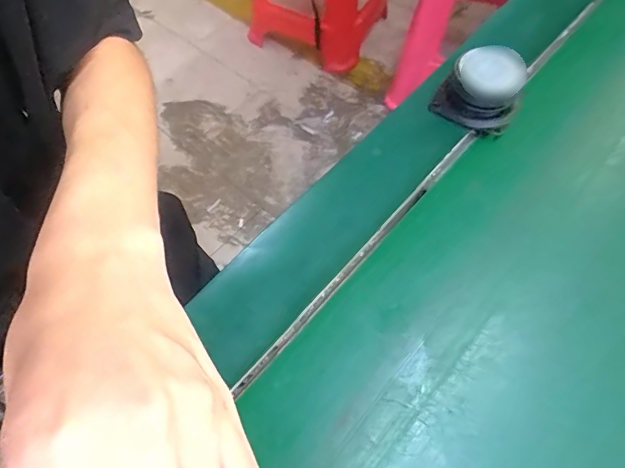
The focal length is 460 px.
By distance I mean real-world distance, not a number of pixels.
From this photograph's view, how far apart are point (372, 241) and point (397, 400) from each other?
0.302 feet

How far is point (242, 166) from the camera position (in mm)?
1213

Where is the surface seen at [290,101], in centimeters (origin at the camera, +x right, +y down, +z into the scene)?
(-6.4, -38.5, 132.8)

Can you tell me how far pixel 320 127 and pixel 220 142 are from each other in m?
0.278

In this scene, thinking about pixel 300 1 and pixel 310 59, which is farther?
pixel 300 1

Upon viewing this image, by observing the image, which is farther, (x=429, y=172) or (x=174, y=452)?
(x=429, y=172)

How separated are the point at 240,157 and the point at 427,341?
1050 mm

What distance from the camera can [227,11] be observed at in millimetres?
1536

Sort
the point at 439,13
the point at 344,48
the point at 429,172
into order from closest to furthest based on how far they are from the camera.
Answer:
1. the point at 429,172
2. the point at 439,13
3. the point at 344,48

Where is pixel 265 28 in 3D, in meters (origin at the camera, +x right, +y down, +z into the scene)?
(-0.142, -0.613, 1.366)

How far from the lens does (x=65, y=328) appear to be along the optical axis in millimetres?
148

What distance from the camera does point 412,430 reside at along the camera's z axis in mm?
223

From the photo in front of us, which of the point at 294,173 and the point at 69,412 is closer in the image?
the point at 69,412

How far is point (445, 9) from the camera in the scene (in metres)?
1.101

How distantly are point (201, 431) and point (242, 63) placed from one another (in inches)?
53.67

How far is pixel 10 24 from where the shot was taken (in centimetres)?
22.3

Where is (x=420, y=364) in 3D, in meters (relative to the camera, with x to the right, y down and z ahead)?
(0.055, 0.067, 0.237)

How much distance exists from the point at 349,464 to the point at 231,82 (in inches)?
50.94

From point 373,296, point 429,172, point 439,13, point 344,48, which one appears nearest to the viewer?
point 373,296

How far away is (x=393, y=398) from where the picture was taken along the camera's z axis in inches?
9.00

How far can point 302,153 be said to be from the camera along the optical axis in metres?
1.215

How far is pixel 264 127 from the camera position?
50.32 inches

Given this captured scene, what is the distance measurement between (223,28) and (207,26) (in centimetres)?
5.3
